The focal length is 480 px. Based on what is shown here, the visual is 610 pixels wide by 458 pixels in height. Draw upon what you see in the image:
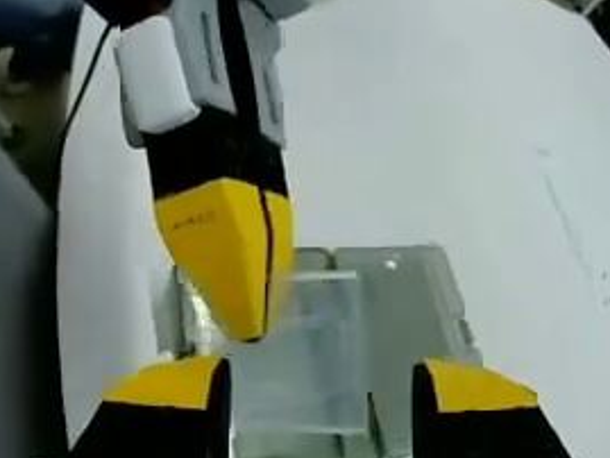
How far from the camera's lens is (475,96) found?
2.009 ft

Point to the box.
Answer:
(357, 298)

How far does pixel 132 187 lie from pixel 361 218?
0.202 metres

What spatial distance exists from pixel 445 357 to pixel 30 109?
1.242 meters

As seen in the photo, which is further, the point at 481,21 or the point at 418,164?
the point at 481,21

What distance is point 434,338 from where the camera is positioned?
37.6 centimetres

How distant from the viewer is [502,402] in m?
0.087

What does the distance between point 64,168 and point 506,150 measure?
0.511 meters

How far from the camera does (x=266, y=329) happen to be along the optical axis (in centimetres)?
14.4

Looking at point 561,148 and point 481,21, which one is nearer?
point 561,148

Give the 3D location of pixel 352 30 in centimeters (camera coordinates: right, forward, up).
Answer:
(6.1, 57.5, 25.2)

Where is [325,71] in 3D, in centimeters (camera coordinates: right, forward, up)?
(2.2, 51.6, 17.5)

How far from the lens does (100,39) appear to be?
0.386m

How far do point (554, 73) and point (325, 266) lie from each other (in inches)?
26.63

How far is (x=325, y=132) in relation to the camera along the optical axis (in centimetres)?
47.1

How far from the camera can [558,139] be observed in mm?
649

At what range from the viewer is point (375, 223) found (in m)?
0.439
